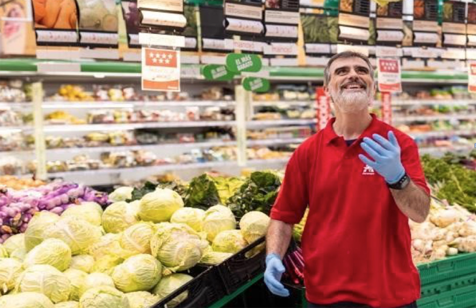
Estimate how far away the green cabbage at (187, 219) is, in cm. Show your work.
Opposite edges: (170, 217), (201, 228)
Actual size ≈ 17.6 cm
Size in pixels = sqrt((201 - 170)^2 + (228 - 217)^2) = 33 px
Focal length ≈ 530 px
Distance from the camera = focal length * actual size / size in pixels = 530 * 17.6 / 33 = 282.7 cm
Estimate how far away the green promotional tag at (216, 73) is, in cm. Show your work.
Opposite edges: (201, 72), (235, 74)
Actual size ≈ 34.7 cm
Size in pixels = sqrt((235 - 201)^2 + (74 - 72)^2) = 34 px
Distance from the camera = focal length * actual size / size in pixels = 530 * 34.7 / 34 = 540.9 cm
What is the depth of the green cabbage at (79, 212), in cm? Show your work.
Opposite edges: (62, 213), (101, 223)
Actual size ≈ 24.3 cm
Size in pixels = sqrt((101 - 62)^2 + (223 - 213)^2) = 40 px
Distance from the camera = focal length * actual size / size in pixels = 530 * 24.3 / 40 = 322.0 cm
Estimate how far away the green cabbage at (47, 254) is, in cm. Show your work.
Opposite edges: (25, 255), (71, 260)
Actual size ≈ 21.1 cm
Size in pixels = sqrt((71 - 25)^2 + (260 - 255)^2) = 46 px
Distance from the camera = focal length * actual size / size in pixels = 530 * 21.1 / 46 = 243.1 cm
